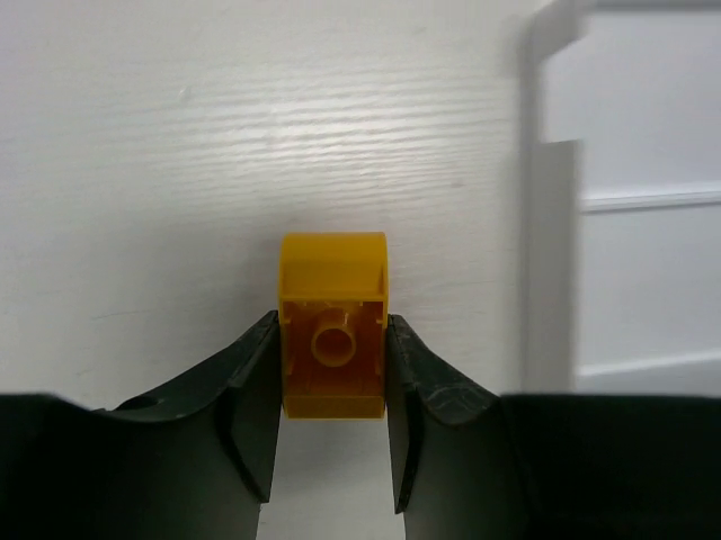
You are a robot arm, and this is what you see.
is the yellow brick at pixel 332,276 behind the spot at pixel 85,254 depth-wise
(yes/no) no
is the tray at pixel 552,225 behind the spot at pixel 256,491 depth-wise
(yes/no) yes
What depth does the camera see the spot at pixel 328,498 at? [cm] Maybe 19.3 cm.
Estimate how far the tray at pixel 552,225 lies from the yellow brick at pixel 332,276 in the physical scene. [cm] approx 10.3 cm
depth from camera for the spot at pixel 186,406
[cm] 7.1 cm or so.
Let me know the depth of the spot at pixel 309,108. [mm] Depth: 163 mm.
